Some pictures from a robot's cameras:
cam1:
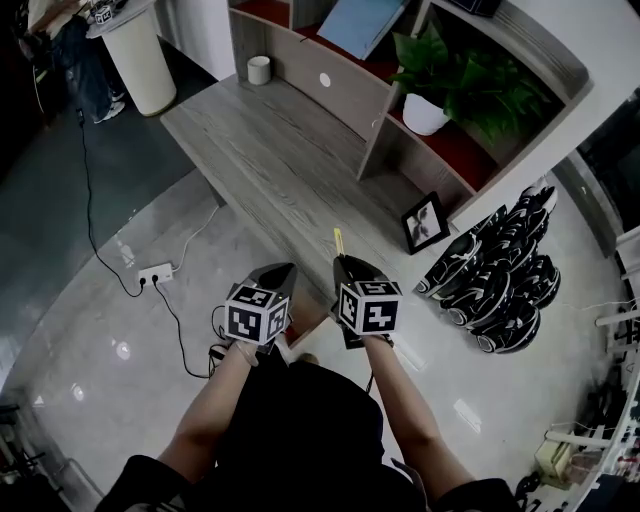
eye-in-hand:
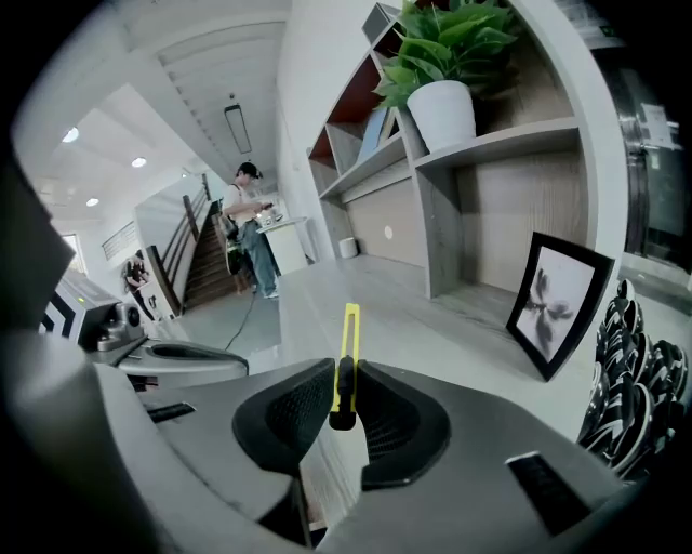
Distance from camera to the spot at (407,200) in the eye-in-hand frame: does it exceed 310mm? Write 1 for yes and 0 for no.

1

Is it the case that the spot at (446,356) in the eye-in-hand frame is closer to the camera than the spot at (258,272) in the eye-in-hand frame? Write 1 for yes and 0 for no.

1

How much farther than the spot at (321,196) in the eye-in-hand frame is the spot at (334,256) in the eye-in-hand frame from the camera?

The spot at (334,256) in the eye-in-hand frame is farther by 170mm.

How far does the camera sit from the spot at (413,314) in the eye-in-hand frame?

It's roughly 302mm from the lens.

